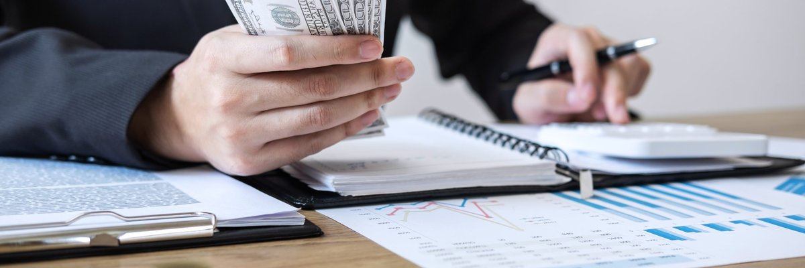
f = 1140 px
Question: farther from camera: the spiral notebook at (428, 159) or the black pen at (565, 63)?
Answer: The black pen.

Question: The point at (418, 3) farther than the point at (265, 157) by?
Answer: 48.3 centimeters.

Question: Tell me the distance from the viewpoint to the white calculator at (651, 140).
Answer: 67.2 centimeters.

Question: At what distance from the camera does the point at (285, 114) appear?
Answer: 58.8 centimeters.

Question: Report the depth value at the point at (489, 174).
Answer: 62.1 centimeters.

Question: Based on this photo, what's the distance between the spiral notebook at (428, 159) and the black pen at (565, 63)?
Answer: 27.5 centimeters.

